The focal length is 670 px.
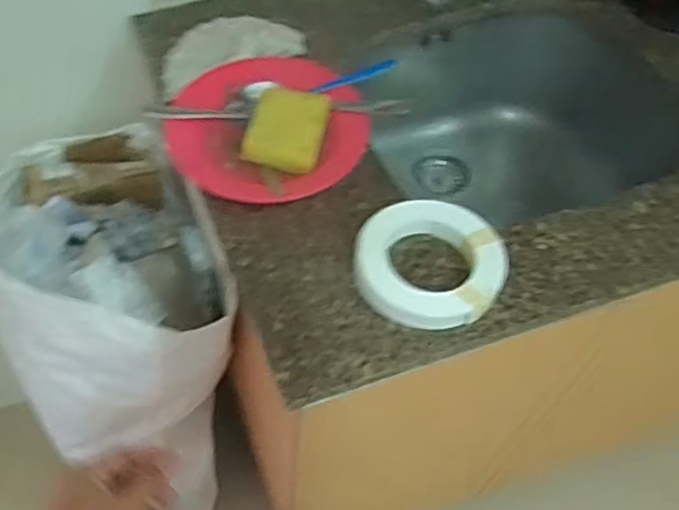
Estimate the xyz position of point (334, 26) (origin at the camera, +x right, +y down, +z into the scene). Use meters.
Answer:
(-0.012, -0.289, 0.894)

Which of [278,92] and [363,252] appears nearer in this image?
[363,252]

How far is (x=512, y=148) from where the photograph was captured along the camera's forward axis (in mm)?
1040

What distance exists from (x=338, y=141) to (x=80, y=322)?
0.36 meters

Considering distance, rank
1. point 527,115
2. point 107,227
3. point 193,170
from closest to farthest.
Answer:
point 193,170, point 107,227, point 527,115

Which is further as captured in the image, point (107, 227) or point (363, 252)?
point (107, 227)

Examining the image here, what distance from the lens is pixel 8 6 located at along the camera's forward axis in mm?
1108

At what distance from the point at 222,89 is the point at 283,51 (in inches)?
4.09

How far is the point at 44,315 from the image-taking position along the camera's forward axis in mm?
741

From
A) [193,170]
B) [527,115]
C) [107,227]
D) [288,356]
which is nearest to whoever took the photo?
[288,356]

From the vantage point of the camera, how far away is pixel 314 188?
0.71m

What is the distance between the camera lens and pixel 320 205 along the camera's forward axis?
2.341ft

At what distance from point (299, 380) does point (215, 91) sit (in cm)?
34.8

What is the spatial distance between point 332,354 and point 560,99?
0.61 meters

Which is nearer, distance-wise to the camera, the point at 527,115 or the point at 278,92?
the point at 278,92

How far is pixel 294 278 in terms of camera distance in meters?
0.66

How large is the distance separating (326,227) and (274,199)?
0.06m

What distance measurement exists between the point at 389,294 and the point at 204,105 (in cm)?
30.2

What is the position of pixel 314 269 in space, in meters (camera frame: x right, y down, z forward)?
(-0.028, 0.016, 0.675)

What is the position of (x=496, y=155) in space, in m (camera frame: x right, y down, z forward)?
(0.224, -0.142, 1.037)

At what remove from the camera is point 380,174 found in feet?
2.45

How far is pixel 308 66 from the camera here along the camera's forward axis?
0.81m

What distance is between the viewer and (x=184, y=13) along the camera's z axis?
85.9 cm
